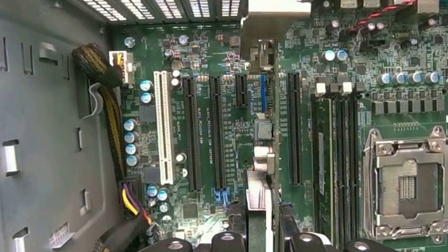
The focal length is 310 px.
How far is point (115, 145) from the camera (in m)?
0.234
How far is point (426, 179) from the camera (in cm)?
26.0
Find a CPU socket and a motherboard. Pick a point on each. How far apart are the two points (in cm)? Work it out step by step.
CPU socket: pixel (406, 171), depth ≈ 25.8 cm
Motherboard: pixel (374, 102), depth ≈ 25.3 cm
Gap in the image plane ≈ 6.3 cm
Depth gap = 25.8 - 25.3 = 0.5 cm
Distance = √(gap in the image plane² + depth gap²) = √(6.3² + 0.5²) = 6.3 cm
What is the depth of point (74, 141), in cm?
18.3
